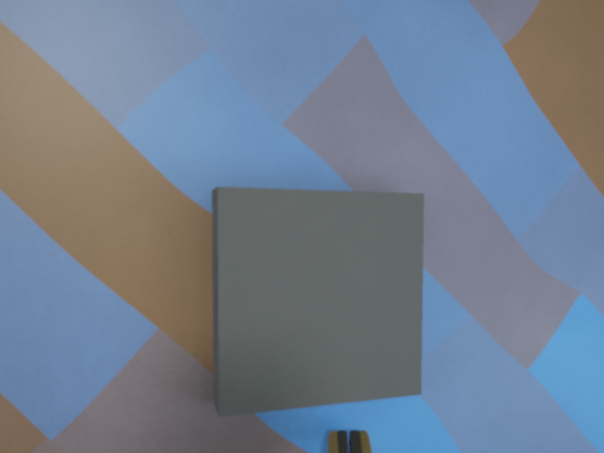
How far past the fingertips, in the pointing direction, is the tile (inches)?
=> About 0.6 in along the axis.
From the tips of the fingers, how far forward along the approach axis is the spot at <255, 20> (inches)?
=> Estimated 2.2 in.
From the tips of the fingers, how far forward along the approach axis is the spot at <299, 279> (inches)?
=> About 0.6 in, forward only.
Tell me which way, left or right, the TCP should go for the spot at <266, 173>.
=> Left, I think.
In the approach direction, what's the distance between the fingertips and the spot at <266, 173> (inches)?
=> 1.4 in or so.
Should the end effector go left or right so it's aligned with the spot at <299, 279>?
=> Going by the photo, left.
How far should you strafe to line up with the spot at <255, 20> (inches)?
=> I'd say 0.8 in to the left.
